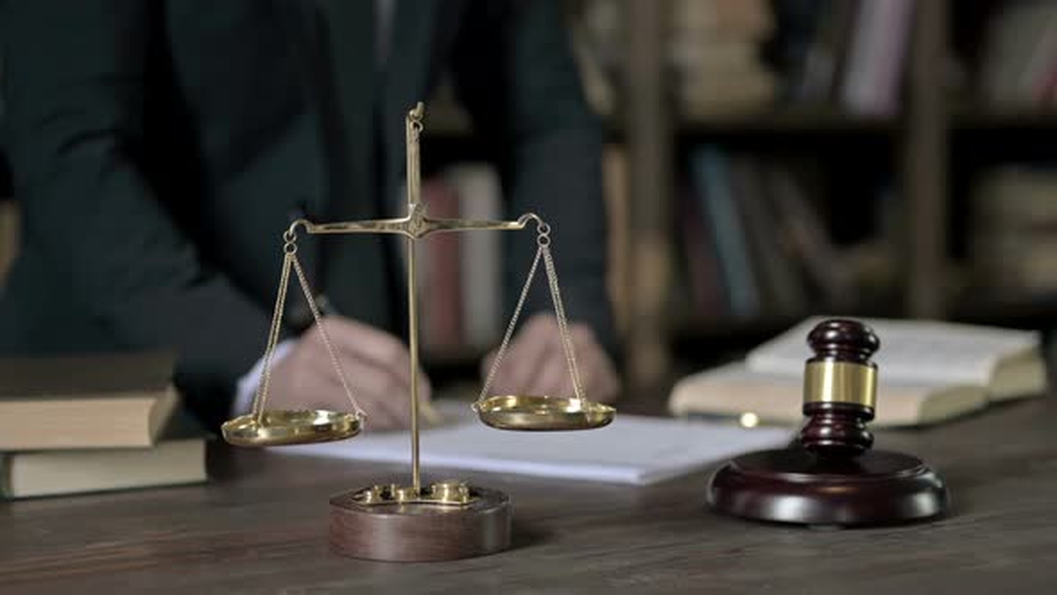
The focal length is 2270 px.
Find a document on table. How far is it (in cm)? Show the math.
Pixel: (559, 450)
Opposite edges: (276, 450), (789, 436)
Apparent size = √((789 - 276)² + (450 - 436)²) = 513 px
Physical size ≈ 28.9 cm
Depth = focal length × physical size / apparent size = 2270 × 28.9 / 513 = 127.9 cm
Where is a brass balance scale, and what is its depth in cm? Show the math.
Pixel: (441, 500)
Opposite edges: (412, 558), (420, 103)
Apparent size = √((420 - 412)² + (558 - 103)²) = 455 px
Physical size ≈ 20.0 cm
Depth = focal length × physical size / apparent size = 2270 × 20.0 / 455 = 99.8 cm
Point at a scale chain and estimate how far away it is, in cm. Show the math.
Pixel: (276, 327)
Opposite edges: (260, 422), (289, 232)
Apparent size = √((289 - 260)² + (422 - 232)²) = 192 px
Physical size ≈ 8.9 cm
Depth = focal length × physical size / apparent size = 2270 × 8.9 / 192 = 105.2 cm
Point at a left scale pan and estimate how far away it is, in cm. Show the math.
Pixel: (291, 427)
Opposite edges: (221, 431), (362, 423)
Apparent size = √((362 - 221)² + (431 - 423)²) = 141 px
Physical size ≈ 6.3 cm
Depth = focal length × physical size / apparent size = 2270 × 6.3 / 141 = 101.4 cm
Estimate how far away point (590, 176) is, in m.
1.814
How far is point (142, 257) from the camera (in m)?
1.472
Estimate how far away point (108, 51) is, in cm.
149.3
